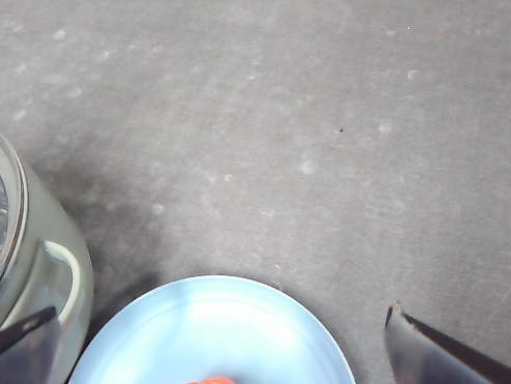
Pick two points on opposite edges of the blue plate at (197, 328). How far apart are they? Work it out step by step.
Real size ≈ 19.4 cm
Edges: (70, 377), (353, 377)
Size in pixels = 353 - 70 = 283 px
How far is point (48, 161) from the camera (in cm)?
46.9
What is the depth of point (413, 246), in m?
0.382
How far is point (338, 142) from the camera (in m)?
0.448
